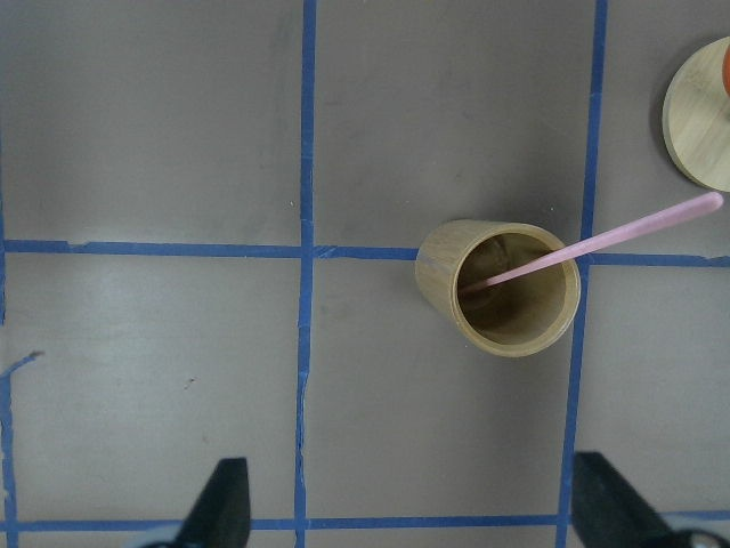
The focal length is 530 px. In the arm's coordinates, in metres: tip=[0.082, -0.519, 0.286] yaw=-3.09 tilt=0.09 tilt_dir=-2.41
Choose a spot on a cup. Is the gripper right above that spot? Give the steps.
Cup: pixel (513, 319)
Going straight down, the gripper lands at: (358, 325)
Gap right in the image ≈ 0.110 m
Gap up in the image ≈ 0.010 m
Image right, in the arm's axes = (cos(yaw), sin(yaw)) = (cos(-3.09), sin(-3.09)) = (-0.999, -0.052)
Image up, in the arm's axes = (-sin(yaw), cos(yaw)) = (0.052, -0.999)
Move = gap right × image right + gap up × image up = 0.110 × (-0.999, -0.052) + 0.010 × (0.052, -0.999) = (-0.109, -0.016) m
Goal = tip + move = (0.082, -0.519) + (-0.109, -0.016) = (-0.027, -0.535) m
Distance to move = √((-0.109)² + (-0.016)²) = 0.110 m
Lined up (within 0.02 m)? 0.110 ≥ 0.02, so no
